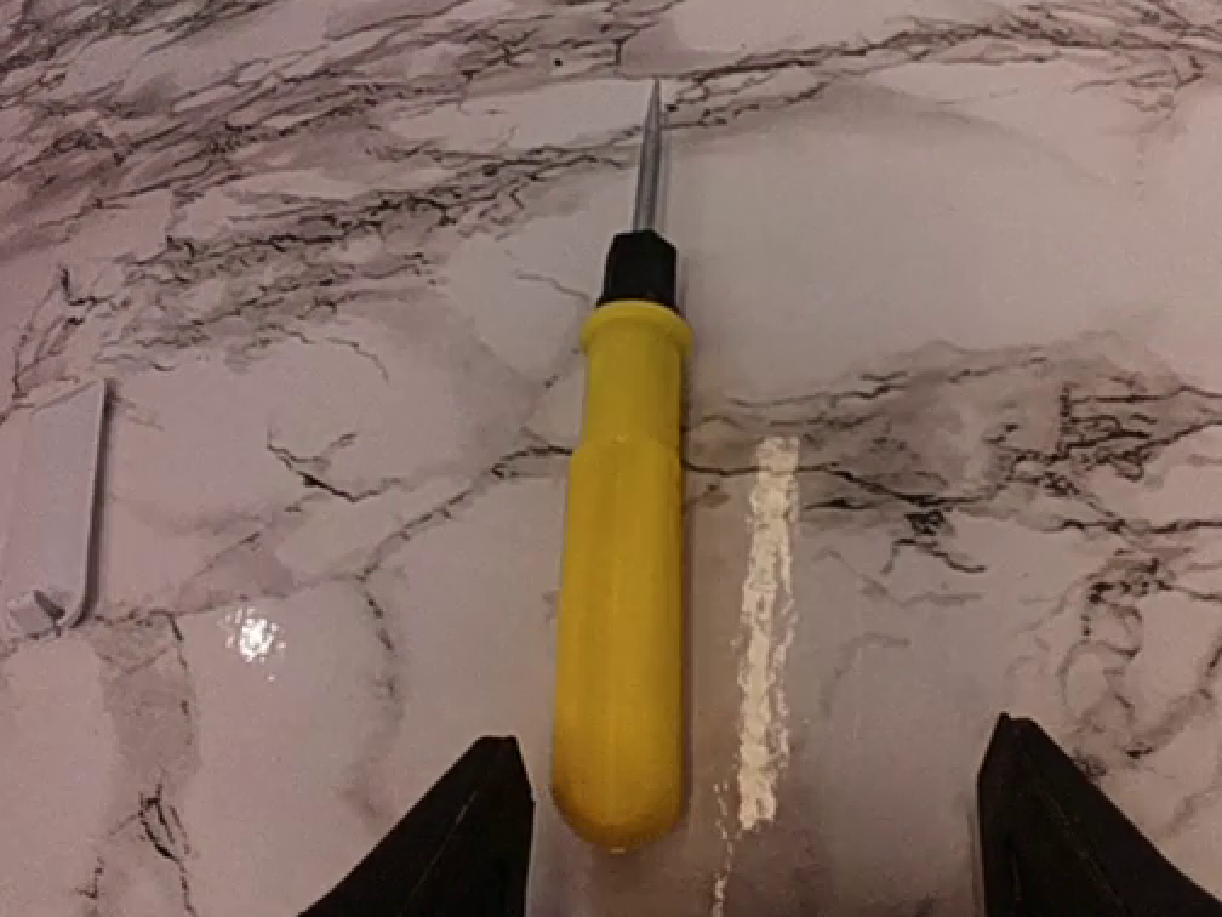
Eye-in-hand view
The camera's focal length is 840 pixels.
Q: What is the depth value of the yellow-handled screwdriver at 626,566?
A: 108 millimeters.
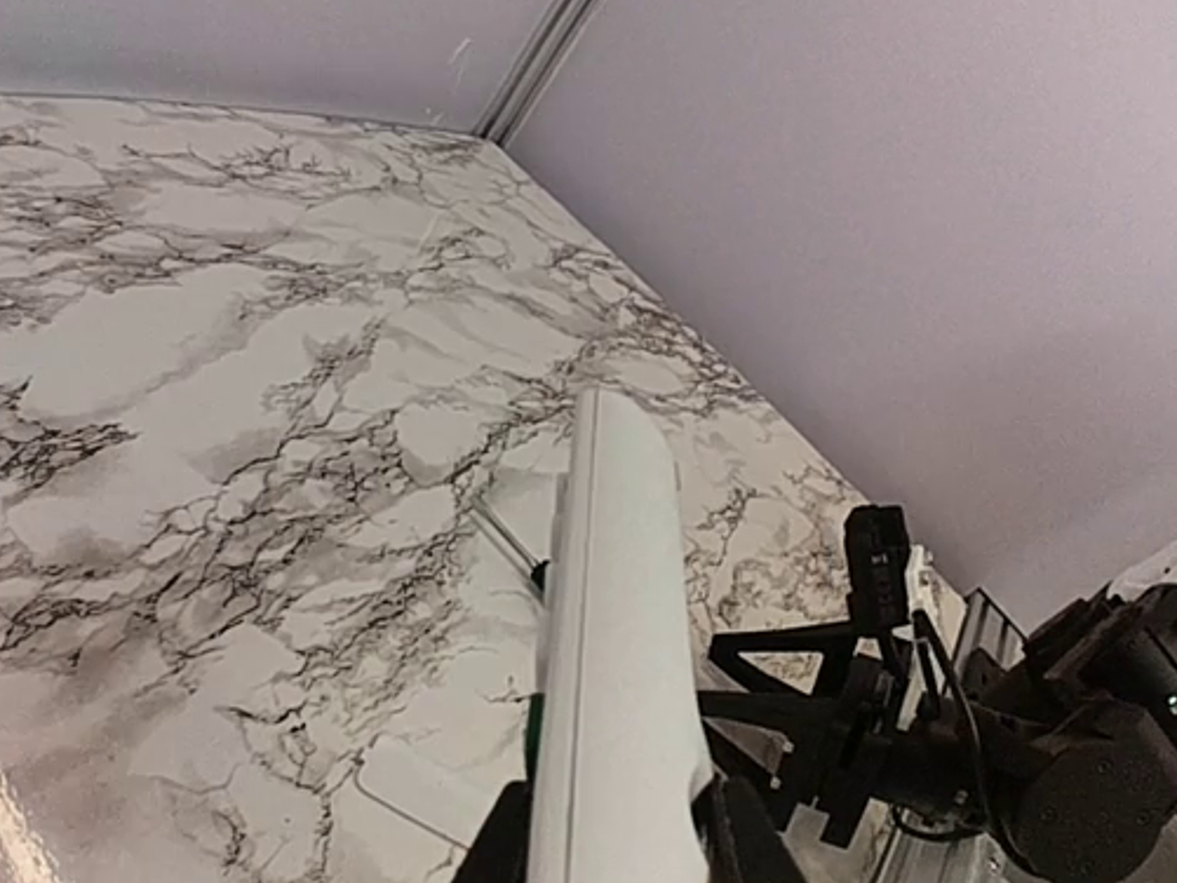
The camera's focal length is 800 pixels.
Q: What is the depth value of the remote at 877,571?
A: 312 millimeters.
